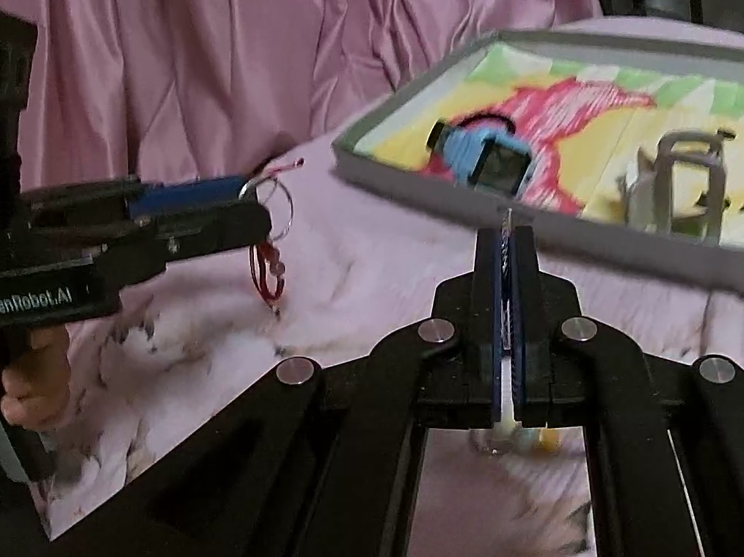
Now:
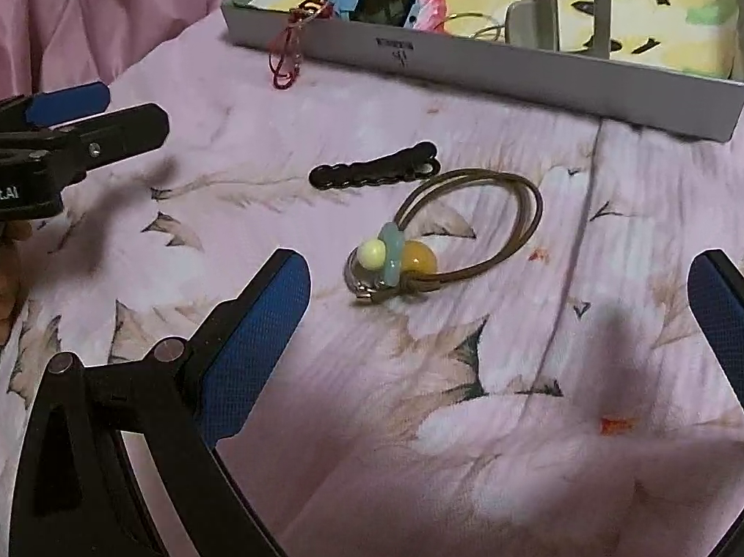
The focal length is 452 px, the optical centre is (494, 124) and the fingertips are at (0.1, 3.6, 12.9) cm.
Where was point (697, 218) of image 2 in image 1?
out of view
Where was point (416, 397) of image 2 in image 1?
[533, 552]
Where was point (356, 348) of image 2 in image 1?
[481, 507]
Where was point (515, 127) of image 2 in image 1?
[631, 303]
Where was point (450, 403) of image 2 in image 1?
out of view
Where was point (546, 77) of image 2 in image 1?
[662, 255]
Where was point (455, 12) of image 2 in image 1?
[568, 165]
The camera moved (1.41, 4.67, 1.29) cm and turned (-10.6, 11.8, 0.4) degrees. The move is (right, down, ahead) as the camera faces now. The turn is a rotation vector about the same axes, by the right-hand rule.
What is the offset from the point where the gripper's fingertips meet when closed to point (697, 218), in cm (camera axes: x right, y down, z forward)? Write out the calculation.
Same point in image 1: out of view, so can't triangulate
Estimated depth ≈ 15.4 cm
Right of the camera ≈ 7.6 cm
Down from the camera ≈ 3.5 cm
From the fingertips = (right, down, depth) − fingertips = (7.6, 3.5, 15.4) − (0.1, 3.6, 12.9) = (7.5, -0.1, 2.5) cm
Is that point where the fingertips would close? no
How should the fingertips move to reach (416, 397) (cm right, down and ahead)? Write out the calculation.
Same point in image 1: (533, 552)
Lens distortion: too large to triangulate
Estimated depth ≈ 12.1 cm
Right of the camera ≈ -2.4 cm
Down from the camera ≈ 8.5 cm
From the fingertips = (right, down, depth) − fingertips = (-2.4, 8.5, 12.1) − (0.1, 3.6, 12.9) = (-2.5, 4.9, -0.8) cm
Is that point where the fingertips would close? no
